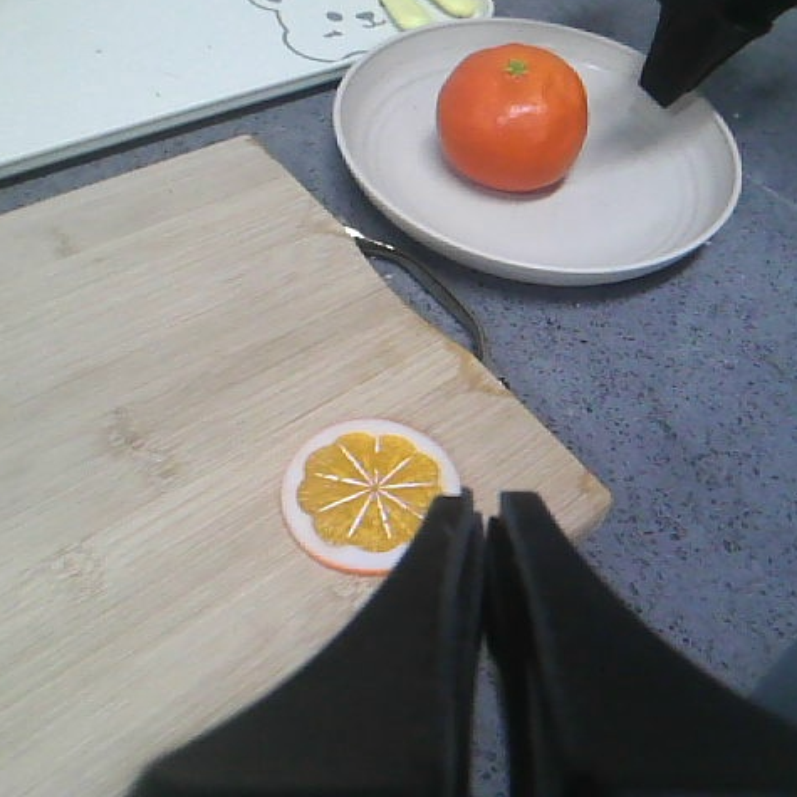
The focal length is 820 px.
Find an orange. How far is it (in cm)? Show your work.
Pixel: (512, 114)
Endpoints: (437, 119), (588, 119)
Span in pixels = 588 - 437 = 151 px
Physical span: about 7.0 cm
Depth = focal length * physical span / span in pixels = 820 * 7.0 / 151 = 38.0 cm
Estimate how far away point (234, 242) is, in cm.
33.8
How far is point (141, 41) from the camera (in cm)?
43.9
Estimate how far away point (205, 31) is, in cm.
45.4
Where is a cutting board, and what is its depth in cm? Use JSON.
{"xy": [131, 428], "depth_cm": 27.7}
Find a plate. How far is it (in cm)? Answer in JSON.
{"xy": [651, 200], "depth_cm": 41.8}
